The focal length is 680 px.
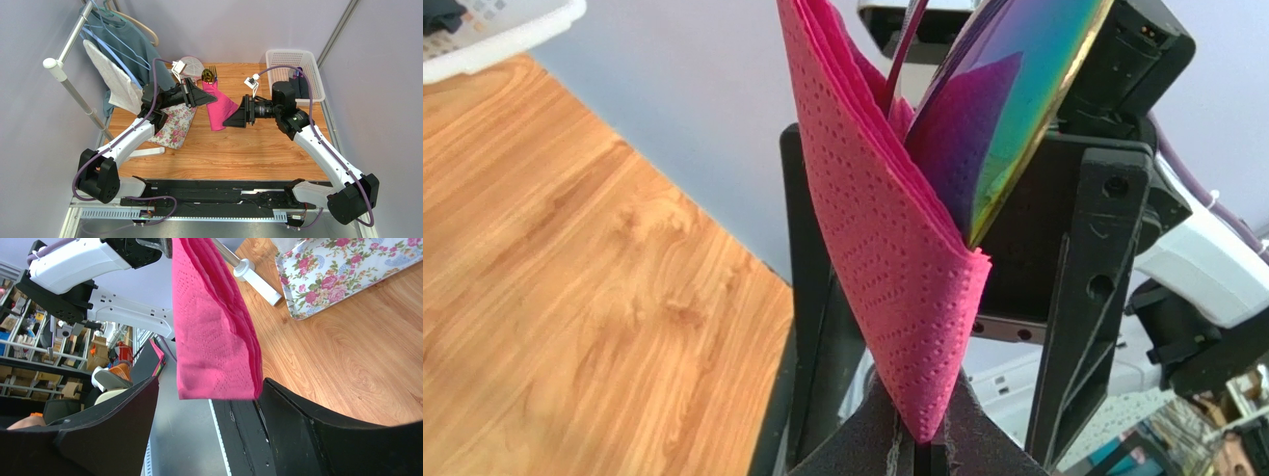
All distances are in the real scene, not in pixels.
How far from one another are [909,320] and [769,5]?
0.649m

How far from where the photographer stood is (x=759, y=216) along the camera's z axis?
823 mm

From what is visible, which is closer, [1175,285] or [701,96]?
[1175,285]

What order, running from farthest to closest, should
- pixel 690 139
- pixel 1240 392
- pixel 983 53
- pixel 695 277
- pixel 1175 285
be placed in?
pixel 1240 392 → pixel 690 139 → pixel 695 277 → pixel 1175 285 → pixel 983 53

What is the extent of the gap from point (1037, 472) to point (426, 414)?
45.3 cm

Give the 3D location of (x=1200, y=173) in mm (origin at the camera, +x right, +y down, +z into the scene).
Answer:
(416, -76, 754)

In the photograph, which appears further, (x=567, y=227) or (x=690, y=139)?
(x=690, y=139)

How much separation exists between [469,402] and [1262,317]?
1.797 feet

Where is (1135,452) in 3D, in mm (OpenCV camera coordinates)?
(977, 722, 2127)

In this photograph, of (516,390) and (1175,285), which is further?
(516,390)

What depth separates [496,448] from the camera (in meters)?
0.448

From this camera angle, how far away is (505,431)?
0.459m

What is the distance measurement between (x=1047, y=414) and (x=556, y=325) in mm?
441

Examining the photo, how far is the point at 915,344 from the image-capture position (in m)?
0.098

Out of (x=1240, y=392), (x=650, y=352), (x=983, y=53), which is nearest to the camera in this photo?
(x=983, y=53)

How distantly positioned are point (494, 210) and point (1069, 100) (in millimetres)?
466

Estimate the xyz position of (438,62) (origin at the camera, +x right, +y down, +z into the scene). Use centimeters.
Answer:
(-25.1, -10.8, 46.0)

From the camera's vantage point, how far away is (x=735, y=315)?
712 millimetres

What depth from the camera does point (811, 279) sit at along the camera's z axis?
235 millimetres

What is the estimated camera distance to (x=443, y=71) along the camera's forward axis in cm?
46.2

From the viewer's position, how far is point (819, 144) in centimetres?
10.6

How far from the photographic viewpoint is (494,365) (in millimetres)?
483

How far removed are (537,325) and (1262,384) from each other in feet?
14.478
